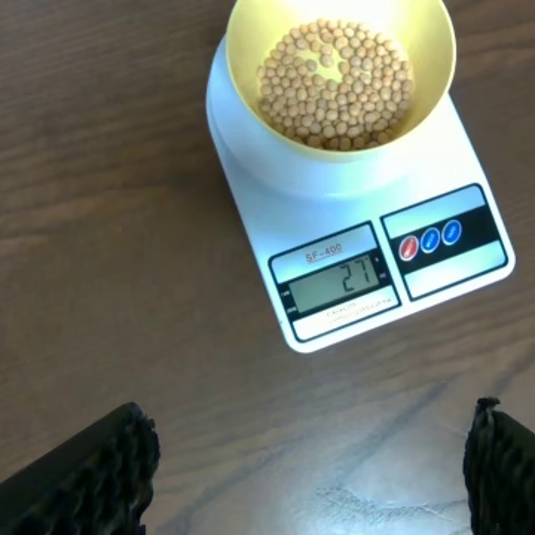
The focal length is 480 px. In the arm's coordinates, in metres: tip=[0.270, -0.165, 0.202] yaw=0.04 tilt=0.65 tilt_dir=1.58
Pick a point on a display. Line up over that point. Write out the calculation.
Display: at (349, 277)
Where the gripper would land: (305, 387)
Error right in the picture ≈ 0.027 m
Error up in the picture ≈ 0.066 m
Picture right, in the arm's axes = (cos(yaw), sin(yaw)) = (cos(0.04), sin(0.04)) = (0.999, 0.040)
Picture up, in the arm's axes = (-sin(yaw), cos(yaw)) = (-0.040, 0.999)
Move = error right · picture right + error up · picture up = 0.027 · (0.999, 0.040) + 0.066 · (-0.040, 0.999) = (0.024, 0.067) m
Target = tip + move = (0.270, -0.165) + (0.024, 0.067) = (0.294, -0.098) m
Distance to move = √(0.024² + 0.067²) = 0.071 m
Lined up to begin with (within 0.02 m)? 0.071 ≥ 0.02, so no
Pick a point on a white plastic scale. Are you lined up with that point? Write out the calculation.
White plastic scale: at (376, 231)
Where the gripper would land: (305, 387)
Error right in the picture ≈ 0.043 m
Error up in the picture ≈ 0.094 m
Picture right, in the arm's axes = (cos(yaw), sin(yaw)) = (cos(0.04), sin(0.04)) = (0.999, 0.040)
Picture up, in the arm's axes = (-sin(yaw), cos(yaw)) = (-0.040, 0.999)
Move = error right · picture right + error up · picture up = 0.043 · (0.999, 0.040) + 0.094 · (-0.040, 0.999) = (0.039, 0.096) m
Target = tip + move = (0.270, -0.165) + (0.039, 0.096) = (0.309, -0.069) m
Distance to move = √(0.039² + 0.096²) = 0.104 m
Lined up (within 0.02 m)? 0.104 ≥ 0.02, so no
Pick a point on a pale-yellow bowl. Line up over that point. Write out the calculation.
Pale-yellow bowl: at (254, 27)
Where the gripper would land: (305, 387)
Error right in the picture ≈ -0.029 m
Error up in the picture ≈ 0.192 m
Picture right, in the arm's axes = (cos(yaw), sin(yaw)) = (cos(0.04), sin(0.04)) = (0.999, 0.040)
Picture up, in the arm's axes = (-sin(yaw), cos(yaw)) = (-0.040, 0.999)
Move = error right · picture right + error up · picture up = -0.029 · (0.999, 0.040) + 0.192 · (-0.040, 0.999) = (-0.037, 0.191) m
Target = tip + move = (0.270, -0.165) + (-0.037, 0.191) = (0.233, 0.026) m
Distance to move = √((-0.037)² + 0.191²) = 0.195 m
Lined up to begin with (within 0.02 m)? 0.195 ≥ 0.02, so no
